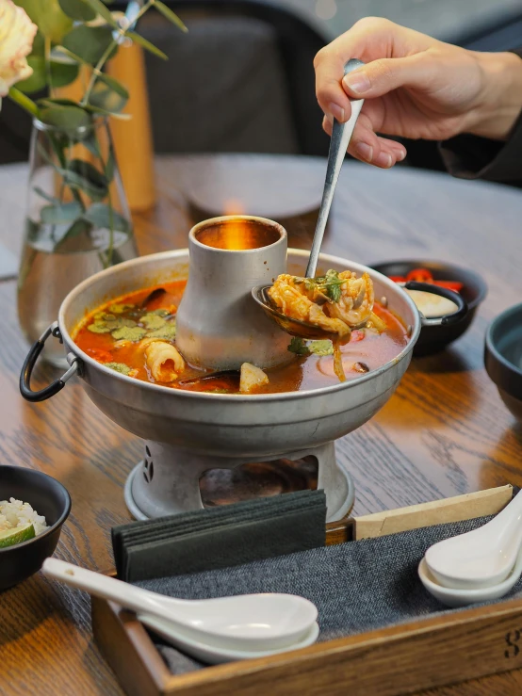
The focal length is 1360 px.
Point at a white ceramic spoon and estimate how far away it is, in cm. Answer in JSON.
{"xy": [205, 613], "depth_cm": 70.2}
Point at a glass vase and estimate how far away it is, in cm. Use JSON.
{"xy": [69, 222], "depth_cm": 101.9}
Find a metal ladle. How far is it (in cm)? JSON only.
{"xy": [325, 207], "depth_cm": 86.6}
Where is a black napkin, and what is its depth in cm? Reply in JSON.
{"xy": [220, 536], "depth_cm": 74.1}
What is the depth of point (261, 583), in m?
0.747
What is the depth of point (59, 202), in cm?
101.9
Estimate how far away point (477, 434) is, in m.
0.956
